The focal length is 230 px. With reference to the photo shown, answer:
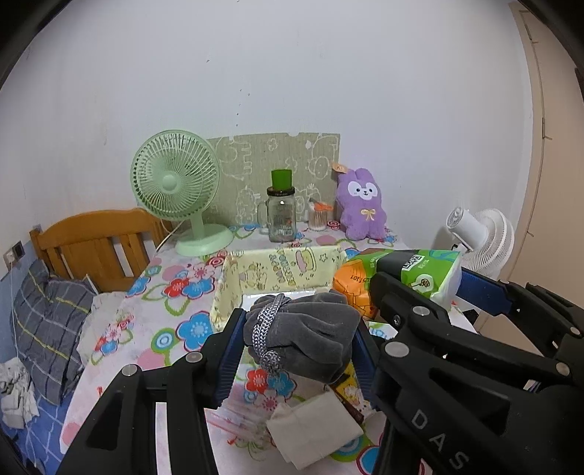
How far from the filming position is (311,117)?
604 mm

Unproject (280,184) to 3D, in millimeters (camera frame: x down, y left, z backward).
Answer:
(-133, 28, -554)

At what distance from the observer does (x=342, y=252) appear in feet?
1.212

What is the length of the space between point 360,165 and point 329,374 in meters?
0.688

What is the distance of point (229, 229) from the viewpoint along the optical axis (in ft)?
2.305

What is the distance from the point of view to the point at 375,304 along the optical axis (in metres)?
0.112

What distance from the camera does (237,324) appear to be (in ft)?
0.320

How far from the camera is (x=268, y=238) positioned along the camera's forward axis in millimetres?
641

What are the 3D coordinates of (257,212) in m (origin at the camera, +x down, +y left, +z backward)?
(-0.080, 0.110, -0.721)

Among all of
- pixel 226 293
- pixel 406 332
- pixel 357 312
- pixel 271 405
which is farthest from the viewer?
pixel 226 293

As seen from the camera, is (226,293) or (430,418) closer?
(430,418)

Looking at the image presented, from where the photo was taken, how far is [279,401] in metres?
0.231

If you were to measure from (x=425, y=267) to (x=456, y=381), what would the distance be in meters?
0.075

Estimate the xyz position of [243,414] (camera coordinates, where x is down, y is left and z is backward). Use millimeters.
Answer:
(213, 61, -211)

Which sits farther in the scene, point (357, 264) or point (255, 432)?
point (255, 432)

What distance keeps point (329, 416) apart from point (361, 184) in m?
0.581

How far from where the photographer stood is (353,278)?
130mm

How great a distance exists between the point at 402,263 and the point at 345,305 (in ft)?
0.133

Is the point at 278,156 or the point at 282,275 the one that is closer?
the point at 282,275

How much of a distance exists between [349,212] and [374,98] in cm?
38.4

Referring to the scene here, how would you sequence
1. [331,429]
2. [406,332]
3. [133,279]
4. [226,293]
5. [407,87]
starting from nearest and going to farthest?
[406,332] < [331,429] < [226,293] < [407,87] < [133,279]

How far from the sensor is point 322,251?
38.1 cm

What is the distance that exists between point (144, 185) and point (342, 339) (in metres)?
0.514
